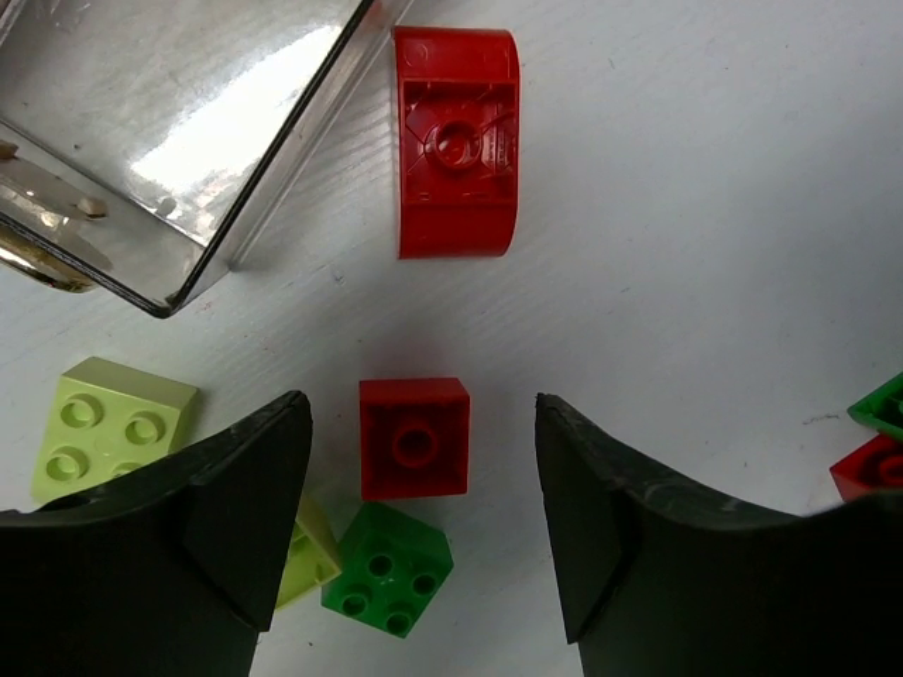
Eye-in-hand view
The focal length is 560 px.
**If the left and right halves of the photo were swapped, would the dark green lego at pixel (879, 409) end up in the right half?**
no

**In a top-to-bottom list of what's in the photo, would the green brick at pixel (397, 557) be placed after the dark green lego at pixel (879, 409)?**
yes

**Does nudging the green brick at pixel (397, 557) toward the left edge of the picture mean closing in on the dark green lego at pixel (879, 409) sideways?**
no

